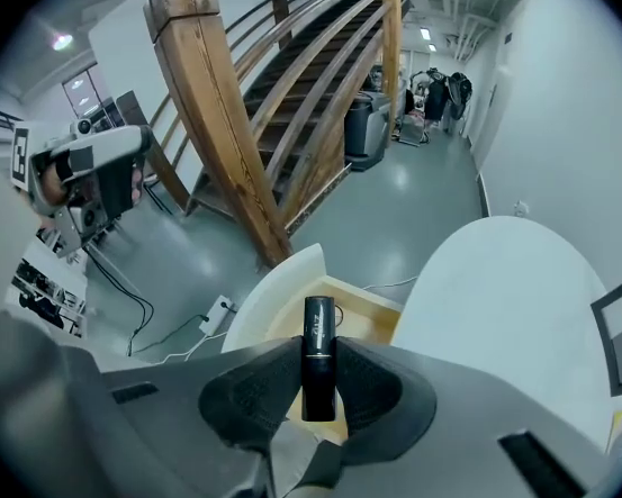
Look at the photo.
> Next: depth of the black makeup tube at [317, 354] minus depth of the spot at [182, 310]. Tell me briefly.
Around -866 mm, I think.
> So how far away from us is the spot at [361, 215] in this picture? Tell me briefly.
Maybe 1251 mm.
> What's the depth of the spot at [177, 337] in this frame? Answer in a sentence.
Its depth is about 854 mm.
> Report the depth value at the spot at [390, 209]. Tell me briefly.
About 1247 mm from the camera.
